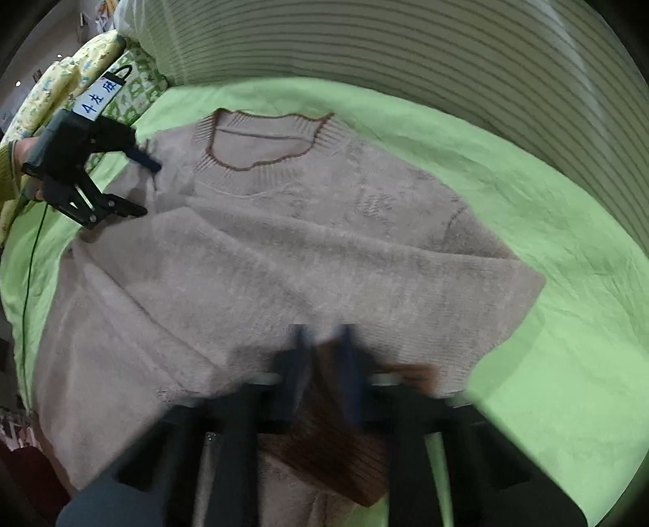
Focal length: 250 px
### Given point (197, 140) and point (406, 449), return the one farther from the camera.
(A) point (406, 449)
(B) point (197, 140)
B

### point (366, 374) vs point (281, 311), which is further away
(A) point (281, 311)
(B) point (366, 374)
A

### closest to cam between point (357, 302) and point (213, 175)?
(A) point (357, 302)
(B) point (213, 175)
A

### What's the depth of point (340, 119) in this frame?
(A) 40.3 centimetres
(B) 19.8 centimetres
B

